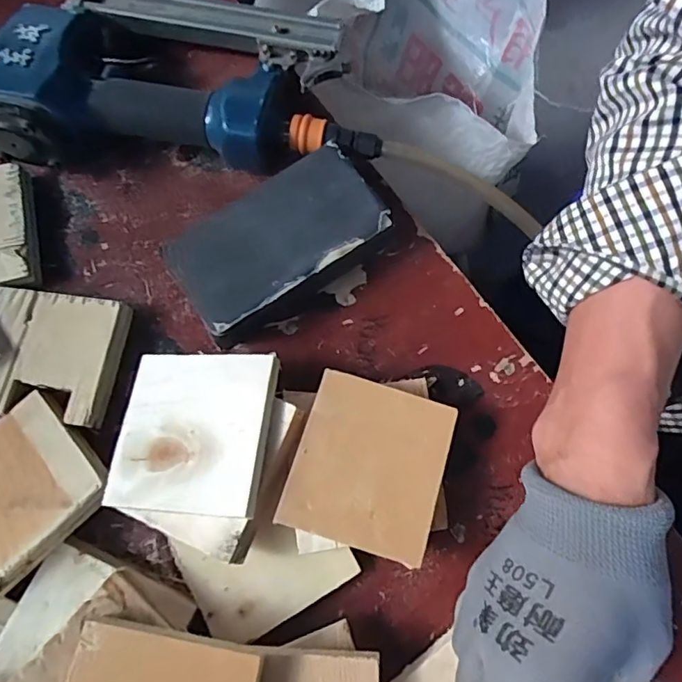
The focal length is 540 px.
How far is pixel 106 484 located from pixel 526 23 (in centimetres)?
59.5

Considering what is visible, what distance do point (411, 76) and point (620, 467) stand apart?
61.6cm

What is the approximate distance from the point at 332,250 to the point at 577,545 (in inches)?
8.38

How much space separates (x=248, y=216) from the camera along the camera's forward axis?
346mm

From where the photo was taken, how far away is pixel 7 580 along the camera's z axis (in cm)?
30.7

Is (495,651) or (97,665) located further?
(97,665)

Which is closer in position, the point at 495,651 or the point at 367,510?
the point at 495,651

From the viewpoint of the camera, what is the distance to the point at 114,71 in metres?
0.374

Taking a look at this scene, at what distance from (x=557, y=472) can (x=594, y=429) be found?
0.093 ft

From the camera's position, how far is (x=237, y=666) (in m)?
0.268

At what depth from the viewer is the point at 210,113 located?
37.0cm

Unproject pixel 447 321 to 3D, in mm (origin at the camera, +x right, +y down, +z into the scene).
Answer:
(73, -13, 361)

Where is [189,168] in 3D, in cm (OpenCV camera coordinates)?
(-11.2, -12.8, 39.9)

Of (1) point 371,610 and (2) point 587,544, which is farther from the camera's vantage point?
(1) point 371,610

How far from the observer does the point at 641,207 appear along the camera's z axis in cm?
25.4

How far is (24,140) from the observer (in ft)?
1.185

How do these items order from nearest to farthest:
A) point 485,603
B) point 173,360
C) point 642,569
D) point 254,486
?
point 642,569 → point 485,603 → point 254,486 → point 173,360

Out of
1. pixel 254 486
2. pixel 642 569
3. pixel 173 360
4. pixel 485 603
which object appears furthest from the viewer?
pixel 173 360

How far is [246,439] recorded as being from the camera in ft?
0.993

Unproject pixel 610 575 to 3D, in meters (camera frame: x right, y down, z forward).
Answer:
(0.115, 0.099, 0.226)

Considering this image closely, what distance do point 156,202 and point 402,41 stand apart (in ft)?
1.602

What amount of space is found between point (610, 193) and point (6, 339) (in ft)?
1.201

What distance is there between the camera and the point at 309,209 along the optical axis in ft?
1.140
